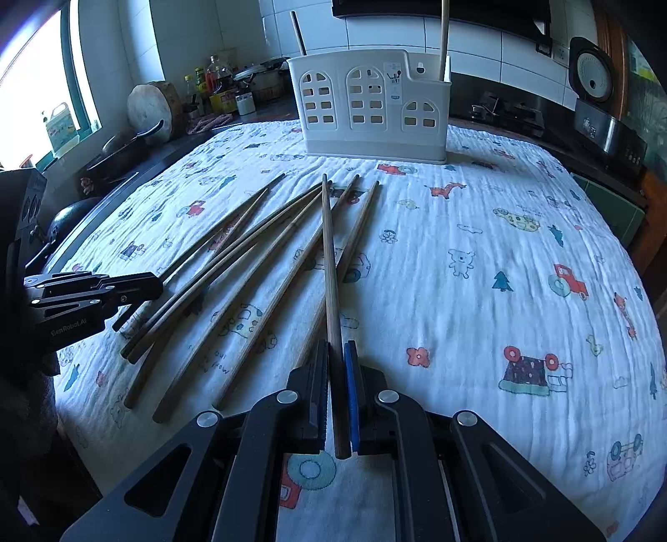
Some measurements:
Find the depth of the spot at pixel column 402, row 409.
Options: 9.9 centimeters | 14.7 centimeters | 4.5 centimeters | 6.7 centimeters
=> 6.7 centimeters
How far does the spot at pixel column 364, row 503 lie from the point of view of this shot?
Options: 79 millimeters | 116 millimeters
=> 79 millimeters
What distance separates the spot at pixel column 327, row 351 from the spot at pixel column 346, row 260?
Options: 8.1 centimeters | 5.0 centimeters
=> 8.1 centimeters
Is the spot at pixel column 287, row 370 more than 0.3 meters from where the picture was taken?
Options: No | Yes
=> No
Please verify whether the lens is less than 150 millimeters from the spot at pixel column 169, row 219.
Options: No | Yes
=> No
